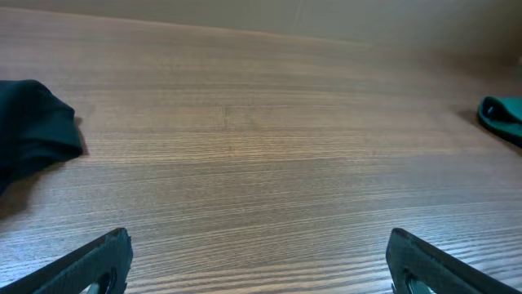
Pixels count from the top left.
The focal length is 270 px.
Q: How far should you strafe to line up with the black cloth at (41, 143)? A rough figure will do. Reply in plain English.
A: To line the gripper up with the black cloth at (41, 143), it needs to move 0.21 m to the left.
Q: Give the along-axis distance from the fingertip plane to the black cloth at (41, 143). A rough figure will do. Reply in plain English.
A: The remaining forward travel before the fingers are even with the black cloth at (41, 143) is 0.15 m.
